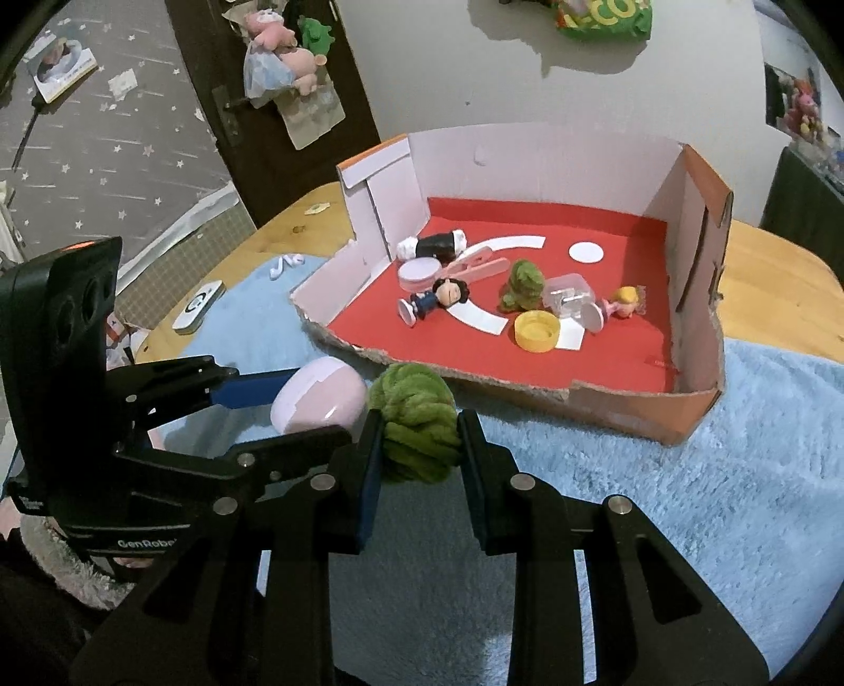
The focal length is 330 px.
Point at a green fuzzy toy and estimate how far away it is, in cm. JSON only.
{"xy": [417, 422], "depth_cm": 10.8}
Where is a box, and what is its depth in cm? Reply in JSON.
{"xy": [686, 411], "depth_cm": 10.7}
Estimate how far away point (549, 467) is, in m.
0.152
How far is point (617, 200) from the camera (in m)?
0.238
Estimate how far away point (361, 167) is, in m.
0.258
